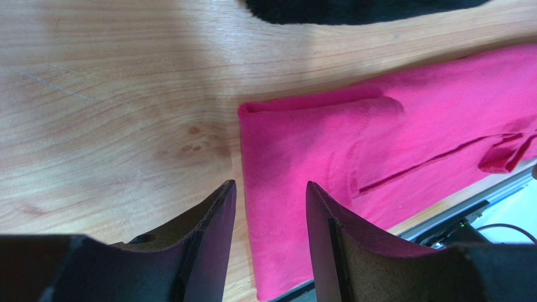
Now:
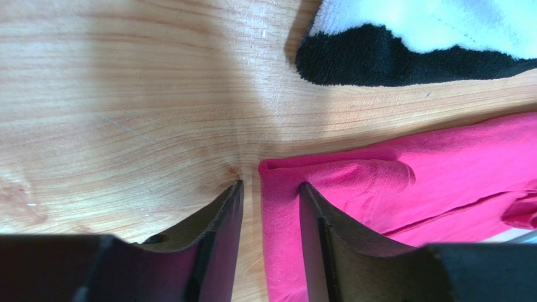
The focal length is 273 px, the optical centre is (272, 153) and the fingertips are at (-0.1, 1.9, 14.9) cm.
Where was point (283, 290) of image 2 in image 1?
[266, 244]
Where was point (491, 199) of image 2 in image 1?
[469, 145]
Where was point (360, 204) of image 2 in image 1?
[345, 153]
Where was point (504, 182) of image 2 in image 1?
[482, 126]
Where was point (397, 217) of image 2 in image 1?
[382, 167]
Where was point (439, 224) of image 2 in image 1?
[422, 174]
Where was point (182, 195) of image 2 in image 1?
[140, 163]
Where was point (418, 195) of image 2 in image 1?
[402, 141]
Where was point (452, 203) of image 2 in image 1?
[434, 150]
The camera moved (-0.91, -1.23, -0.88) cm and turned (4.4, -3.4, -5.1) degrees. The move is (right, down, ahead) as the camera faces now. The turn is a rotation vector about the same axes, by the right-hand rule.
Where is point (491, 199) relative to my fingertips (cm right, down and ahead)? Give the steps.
In image 1: (469, 145)
Lens distortion: small, but the parallax is too slight for a reliable depth
Depth by eye ≈ 27.6 cm
Right of the camera ≈ 22.4 cm
Down from the camera ≈ 4.7 cm
Offset = (right, down, depth) − fingertips = (22.4, 4.7, 27.6) − (-0.1, 1.9, 14.9) = (22.5, 2.8, 12.7) cm
Between the fingers? no
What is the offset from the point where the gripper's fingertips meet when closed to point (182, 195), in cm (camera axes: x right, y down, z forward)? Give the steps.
In image 1: (140, 163)
Lens distortion: small
Without the rotation = (140, 163) rotated by (-4.4, 3.4, 5.1) degrees = (158, 173)
Parallax in x = 158 − 182 = -24 px
Pixels from centre = 158 − 272 = -114 px
Depth = (focal length × move right − pixels from centre × move ahead) / parallax = (273 × (-0.91) − (-114) × (-0.88)) / (-24) = (-248.43 − 100.32) / (-24) = -348.75 / (-24) = 14.5 cm
Right of the camera = (x − centre x) × depth / focal length = (182 − 272) × 14.5 / 273 = -4.8 cm
Down from the camera = (y − centre y) × depth / focal length = (195 − 153) × 14.5 / 273 = 2.2 cm
Offset = (right, down, depth) − fingertips = (-4.8, 2.2, 14.5) − (-0.1, 1.9, 14.9) = (-4.7, 0.3, -0.4) cm
Between the fingers? maybe
